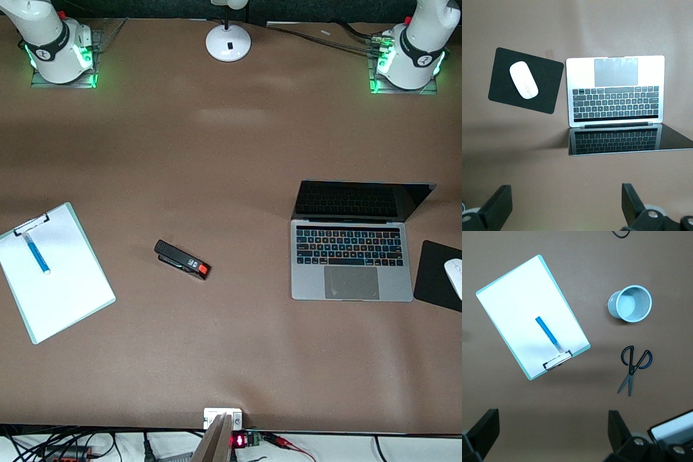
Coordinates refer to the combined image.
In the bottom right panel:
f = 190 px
sideways move to the marker at 547,334 = Left 45 millimetres.
the marker at 547,334 forward offset from the fingertips along the gripper's axis = 398 millimetres.
Image-frame vertical shift to point the gripper at the marker at 547,334 = Up.
